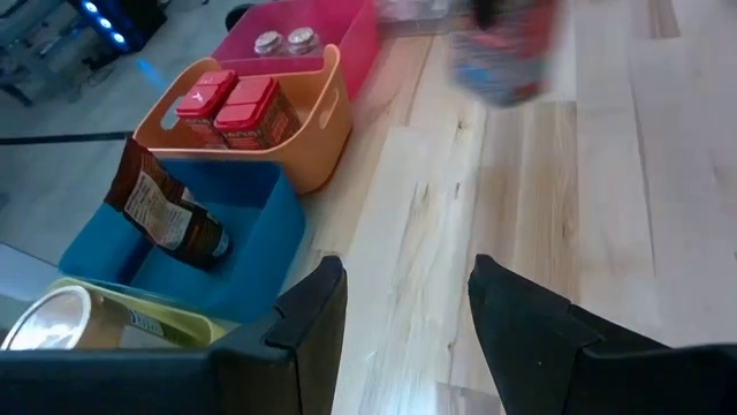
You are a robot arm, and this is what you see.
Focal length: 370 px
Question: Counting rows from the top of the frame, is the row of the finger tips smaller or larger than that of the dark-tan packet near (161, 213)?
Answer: Larger.

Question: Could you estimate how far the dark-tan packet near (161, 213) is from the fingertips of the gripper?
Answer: ~0.265 m.

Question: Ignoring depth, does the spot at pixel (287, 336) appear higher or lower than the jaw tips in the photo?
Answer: Lower.

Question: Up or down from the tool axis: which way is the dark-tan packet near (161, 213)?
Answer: Down.

